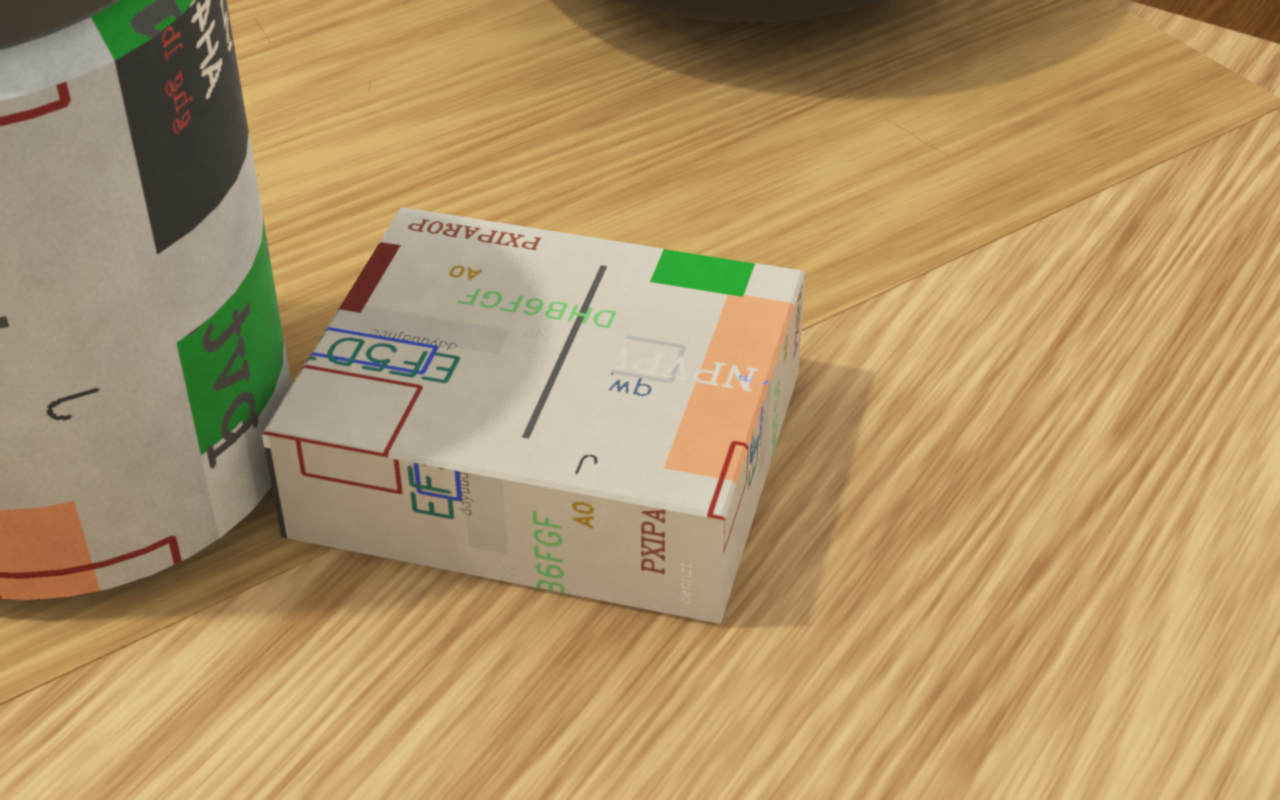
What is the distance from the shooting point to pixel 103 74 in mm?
290

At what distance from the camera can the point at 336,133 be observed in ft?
1.56

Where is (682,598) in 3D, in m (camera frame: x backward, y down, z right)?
(-0.350, 0.037, 0.008)

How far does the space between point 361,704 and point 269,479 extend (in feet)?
0.18

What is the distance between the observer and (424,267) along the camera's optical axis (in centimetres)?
38.7

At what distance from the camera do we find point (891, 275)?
0.43 m

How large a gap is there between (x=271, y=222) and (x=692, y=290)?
0.12 metres

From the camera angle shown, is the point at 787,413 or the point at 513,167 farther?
the point at 513,167

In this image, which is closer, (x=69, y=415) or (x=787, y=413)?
(x=69, y=415)

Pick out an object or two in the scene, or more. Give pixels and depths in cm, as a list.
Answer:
- box (543,411): 35.4 cm

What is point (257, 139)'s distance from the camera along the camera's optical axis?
474 mm

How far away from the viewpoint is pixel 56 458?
329 mm

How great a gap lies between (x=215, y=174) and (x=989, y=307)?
0.18 metres

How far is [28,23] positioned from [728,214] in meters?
0.20

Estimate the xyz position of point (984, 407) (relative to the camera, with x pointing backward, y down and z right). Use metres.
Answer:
(-0.399, 0.002, 0.073)

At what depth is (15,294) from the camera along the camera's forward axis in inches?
11.98

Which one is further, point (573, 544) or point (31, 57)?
point (573, 544)

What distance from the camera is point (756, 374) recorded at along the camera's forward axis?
362mm
